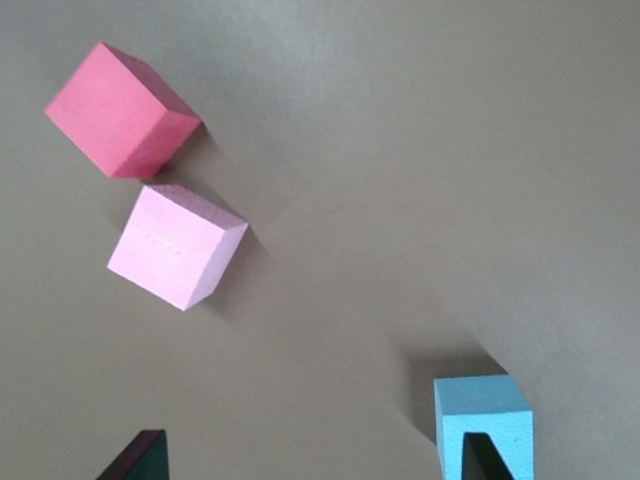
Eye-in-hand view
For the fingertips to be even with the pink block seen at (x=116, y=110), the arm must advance 0.16 metres.
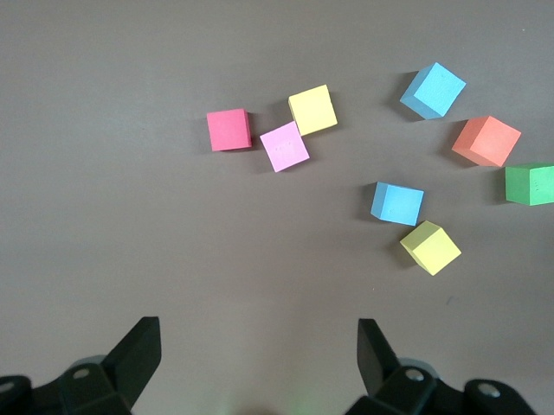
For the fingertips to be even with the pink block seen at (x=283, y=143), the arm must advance 0.38 metres.
